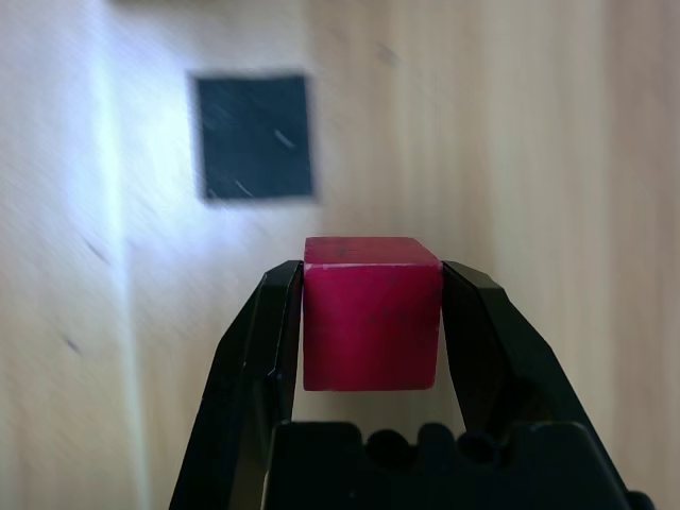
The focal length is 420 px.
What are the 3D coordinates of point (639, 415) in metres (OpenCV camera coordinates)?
(0.148, 0.079, 0.202)

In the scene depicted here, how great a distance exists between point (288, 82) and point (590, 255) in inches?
6.37

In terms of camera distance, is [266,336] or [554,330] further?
[554,330]

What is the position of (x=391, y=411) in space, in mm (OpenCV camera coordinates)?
(26, 74, 196)

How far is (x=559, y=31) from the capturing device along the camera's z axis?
0.190 metres

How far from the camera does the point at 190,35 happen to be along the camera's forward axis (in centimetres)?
17.2

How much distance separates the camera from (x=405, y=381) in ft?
0.425

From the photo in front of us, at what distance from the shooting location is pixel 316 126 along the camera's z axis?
0.180 m

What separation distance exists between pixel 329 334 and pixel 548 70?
0.162m

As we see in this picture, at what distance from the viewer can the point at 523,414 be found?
0.081m

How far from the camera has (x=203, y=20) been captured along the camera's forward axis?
0.565ft

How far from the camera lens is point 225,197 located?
7.02 inches

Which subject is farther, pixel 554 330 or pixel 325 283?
pixel 554 330

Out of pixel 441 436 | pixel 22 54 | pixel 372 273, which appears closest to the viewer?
pixel 441 436

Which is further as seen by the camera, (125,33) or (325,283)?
(125,33)

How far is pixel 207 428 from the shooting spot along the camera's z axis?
0.070m

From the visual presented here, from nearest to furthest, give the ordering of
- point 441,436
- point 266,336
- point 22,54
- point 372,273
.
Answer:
point 441,436 → point 266,336 → point 372,273 → point 22,54

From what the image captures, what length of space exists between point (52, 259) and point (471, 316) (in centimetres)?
16.5

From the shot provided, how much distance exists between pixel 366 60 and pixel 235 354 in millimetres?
145

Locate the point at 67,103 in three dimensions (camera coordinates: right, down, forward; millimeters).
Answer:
(-108, -61, 168)

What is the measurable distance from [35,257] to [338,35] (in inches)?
6.18

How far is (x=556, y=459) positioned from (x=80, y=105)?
195mm

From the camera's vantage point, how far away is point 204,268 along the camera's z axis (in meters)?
0.179
